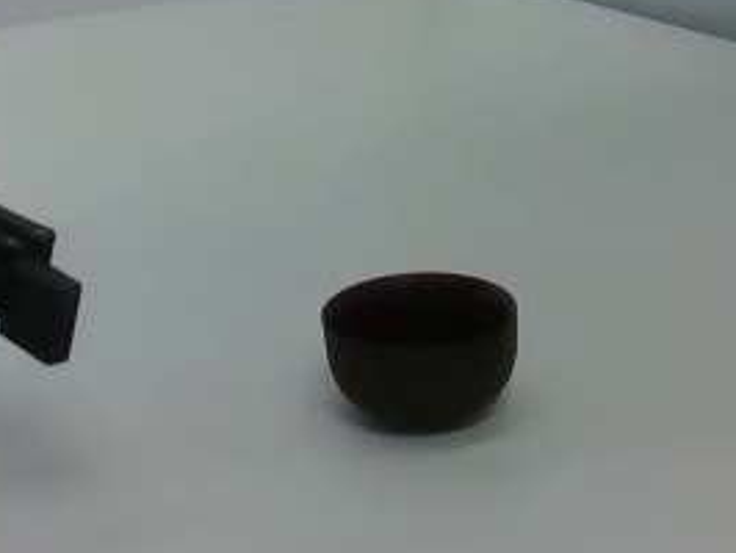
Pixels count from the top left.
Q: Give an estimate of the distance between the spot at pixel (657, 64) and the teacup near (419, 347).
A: 15.6 inches
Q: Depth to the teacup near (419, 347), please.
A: 16.4 inches
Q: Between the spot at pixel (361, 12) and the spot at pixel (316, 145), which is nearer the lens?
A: the spot at pixel (316, 145)
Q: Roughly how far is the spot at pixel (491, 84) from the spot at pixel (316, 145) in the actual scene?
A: 4.5 inches
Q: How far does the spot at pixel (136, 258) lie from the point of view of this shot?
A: 22.2 inches
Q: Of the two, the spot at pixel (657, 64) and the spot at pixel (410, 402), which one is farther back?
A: the spot at pixel (657, 64)
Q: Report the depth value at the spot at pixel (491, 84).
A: 29.7 inches
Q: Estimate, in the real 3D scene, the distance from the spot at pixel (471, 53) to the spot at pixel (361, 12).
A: 4.5 inches
